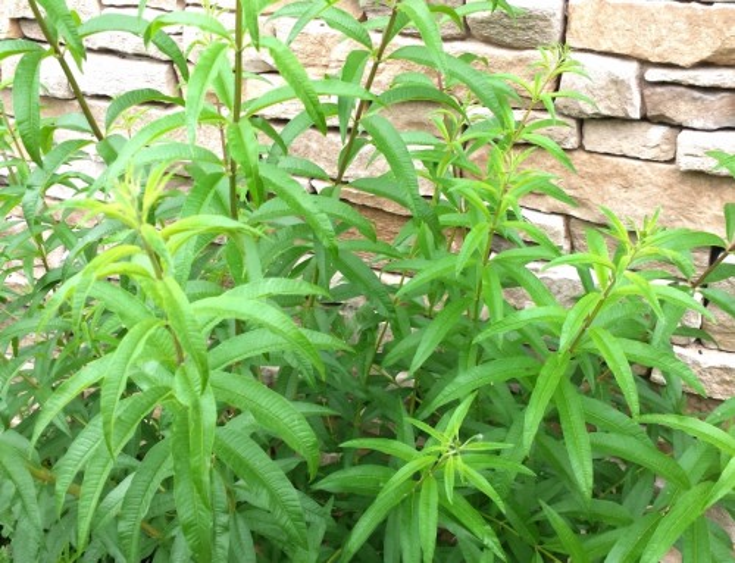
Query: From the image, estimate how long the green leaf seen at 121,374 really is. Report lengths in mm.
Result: Probably 91 mm.
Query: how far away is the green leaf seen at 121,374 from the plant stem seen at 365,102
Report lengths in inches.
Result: That's roughly 17 in.
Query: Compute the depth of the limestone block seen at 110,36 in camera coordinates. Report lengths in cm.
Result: Estimated at 173 cm.
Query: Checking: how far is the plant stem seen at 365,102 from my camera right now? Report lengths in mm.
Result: Roughly 1280 mm from the viewpoint.
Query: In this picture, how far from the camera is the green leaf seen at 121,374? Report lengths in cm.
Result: Close to 96 cm.
